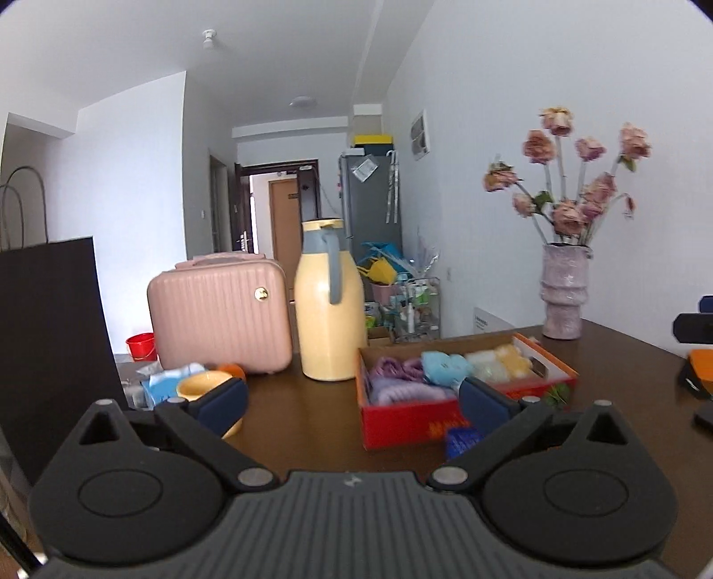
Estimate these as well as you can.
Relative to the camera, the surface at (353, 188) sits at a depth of 3.10 m.
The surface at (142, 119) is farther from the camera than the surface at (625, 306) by 1.55 m.
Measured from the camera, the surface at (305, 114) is 3.94 m away.
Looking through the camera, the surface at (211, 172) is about 3.35 m away.
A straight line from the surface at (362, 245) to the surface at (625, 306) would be 2.55 m long.
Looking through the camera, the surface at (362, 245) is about 3.10 m away.
